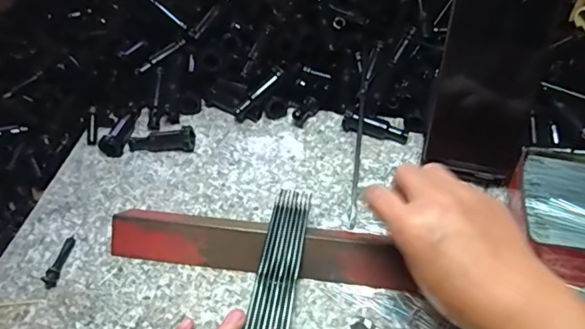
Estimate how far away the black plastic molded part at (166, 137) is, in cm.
51.4
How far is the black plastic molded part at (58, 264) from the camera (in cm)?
43.2
